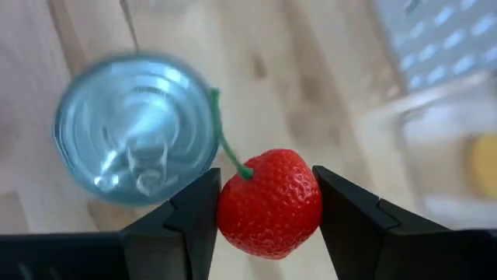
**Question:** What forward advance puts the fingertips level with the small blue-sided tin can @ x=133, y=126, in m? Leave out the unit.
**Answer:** 0.036

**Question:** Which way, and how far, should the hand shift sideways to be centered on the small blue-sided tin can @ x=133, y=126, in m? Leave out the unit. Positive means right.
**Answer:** -0.072

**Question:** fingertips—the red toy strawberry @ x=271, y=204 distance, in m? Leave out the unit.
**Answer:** 0.026

